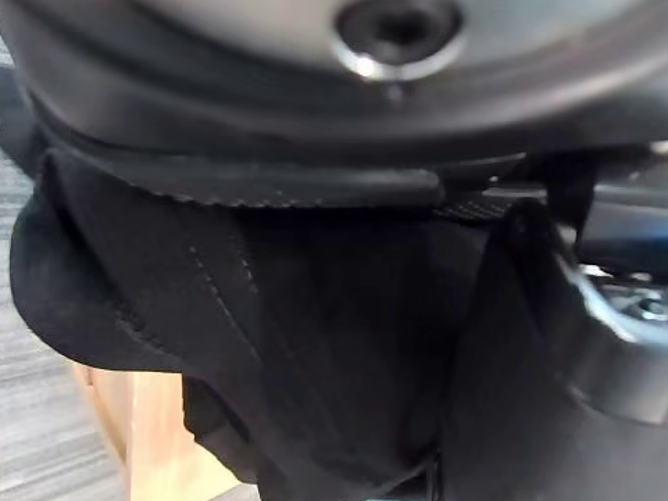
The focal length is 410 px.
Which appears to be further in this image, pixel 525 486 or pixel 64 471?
pixel 64 471

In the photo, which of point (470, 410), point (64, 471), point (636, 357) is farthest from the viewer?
point (64, 471)

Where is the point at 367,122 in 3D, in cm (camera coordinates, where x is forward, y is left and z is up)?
(4.8, -0.4, 1.4)

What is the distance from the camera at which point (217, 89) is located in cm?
4.8

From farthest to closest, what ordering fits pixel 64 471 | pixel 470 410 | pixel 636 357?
pixel 64 471 > pixel 470 410 > pixel 636 357

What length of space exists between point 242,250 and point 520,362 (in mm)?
49

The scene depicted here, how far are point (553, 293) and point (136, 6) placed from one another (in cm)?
5.3

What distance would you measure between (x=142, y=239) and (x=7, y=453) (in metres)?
0.955

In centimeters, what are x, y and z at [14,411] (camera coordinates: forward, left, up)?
(74.9, 55.0, -28.1)

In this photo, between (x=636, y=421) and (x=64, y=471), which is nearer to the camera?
(x=636, y=421)

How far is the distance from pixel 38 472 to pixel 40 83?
3.370 ft

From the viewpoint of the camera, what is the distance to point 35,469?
807 mm

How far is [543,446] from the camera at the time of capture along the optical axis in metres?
0.047

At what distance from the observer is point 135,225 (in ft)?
0.243

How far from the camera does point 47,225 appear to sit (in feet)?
0.275

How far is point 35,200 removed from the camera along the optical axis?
0.285 feet

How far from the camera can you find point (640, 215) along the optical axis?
49 millimetres

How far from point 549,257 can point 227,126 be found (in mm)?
42

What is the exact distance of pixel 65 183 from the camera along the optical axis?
7.4 centimetres

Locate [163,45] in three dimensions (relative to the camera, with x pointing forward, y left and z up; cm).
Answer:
(4.6, 1.7, 2.0)

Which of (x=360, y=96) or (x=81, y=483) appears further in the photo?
(x=81, y=483)

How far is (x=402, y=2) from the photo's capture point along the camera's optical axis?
0.134ft
